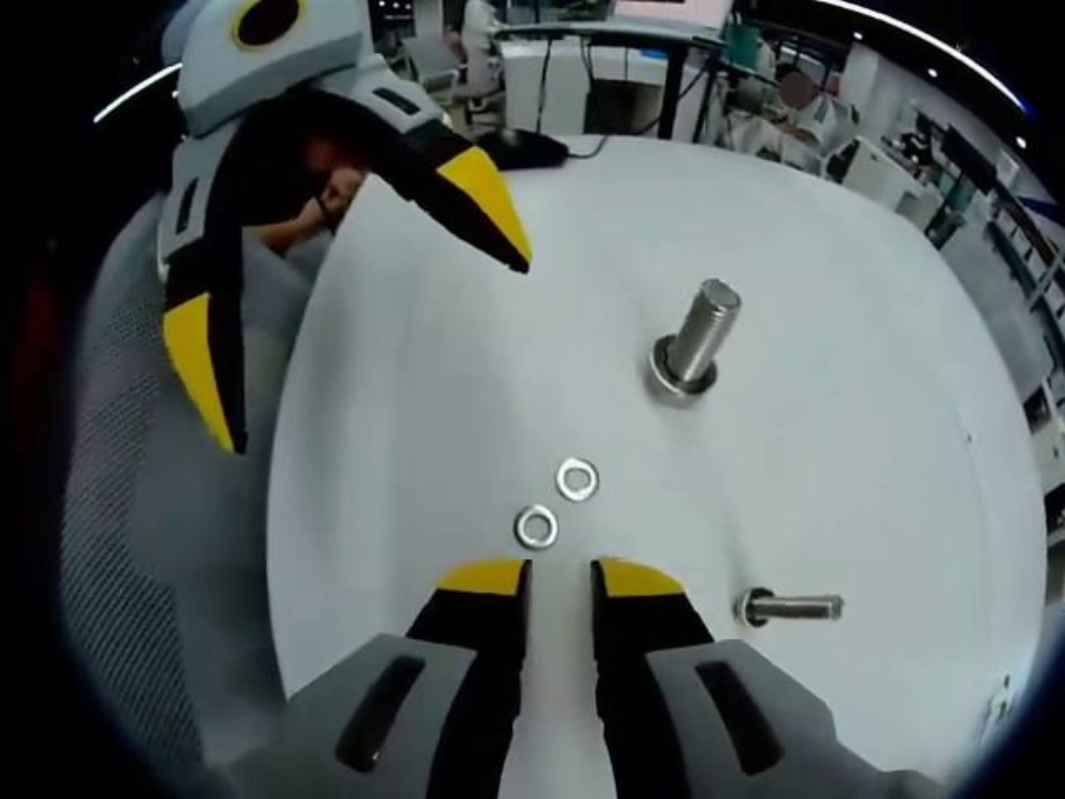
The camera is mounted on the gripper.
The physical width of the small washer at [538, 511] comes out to 2 centimeters.
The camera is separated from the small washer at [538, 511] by 15 centimeters.
